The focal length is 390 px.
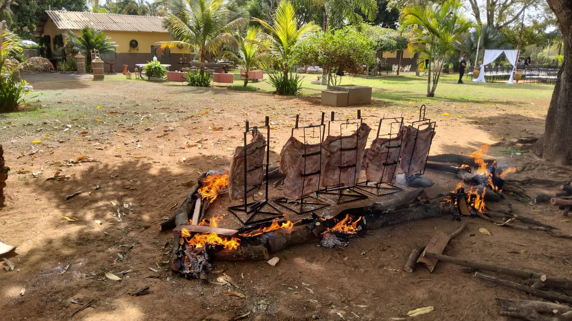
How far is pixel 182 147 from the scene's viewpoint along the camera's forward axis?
8.62 m

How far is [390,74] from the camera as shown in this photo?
35125mm

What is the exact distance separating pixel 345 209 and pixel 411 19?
1306cm

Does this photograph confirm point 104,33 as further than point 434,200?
Yes

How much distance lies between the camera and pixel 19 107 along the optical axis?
40.0ft

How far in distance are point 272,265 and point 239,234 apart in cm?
50

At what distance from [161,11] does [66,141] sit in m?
22.3

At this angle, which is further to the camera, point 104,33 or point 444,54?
point 104,33

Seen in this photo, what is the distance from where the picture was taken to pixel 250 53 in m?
19.1

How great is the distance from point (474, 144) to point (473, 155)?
5.81 ft

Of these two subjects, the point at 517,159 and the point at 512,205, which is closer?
the point at 512,205

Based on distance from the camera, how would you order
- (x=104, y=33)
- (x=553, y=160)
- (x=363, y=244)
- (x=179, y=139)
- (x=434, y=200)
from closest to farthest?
(x=363, y=244), (x=434, y=200), (x=553, y=160), (x=179, y=139), (x=104, y=33)

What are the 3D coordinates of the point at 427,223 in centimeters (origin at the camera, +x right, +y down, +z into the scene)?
(186, 83, 513)

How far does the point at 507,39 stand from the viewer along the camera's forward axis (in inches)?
1380

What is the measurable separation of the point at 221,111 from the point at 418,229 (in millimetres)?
9235

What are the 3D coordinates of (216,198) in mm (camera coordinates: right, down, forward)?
(-1036, 563, 5801)

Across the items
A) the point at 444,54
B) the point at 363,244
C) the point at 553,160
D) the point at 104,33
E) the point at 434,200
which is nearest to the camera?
the point at 363,244

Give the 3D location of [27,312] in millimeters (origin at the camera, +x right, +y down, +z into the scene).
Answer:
(-2163, 1276, 3264)

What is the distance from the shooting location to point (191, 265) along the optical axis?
12.9ft

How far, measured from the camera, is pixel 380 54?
39062mm

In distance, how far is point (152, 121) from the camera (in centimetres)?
1102

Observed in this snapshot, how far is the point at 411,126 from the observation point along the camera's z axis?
19.3 ft

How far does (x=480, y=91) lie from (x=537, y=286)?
20100mm
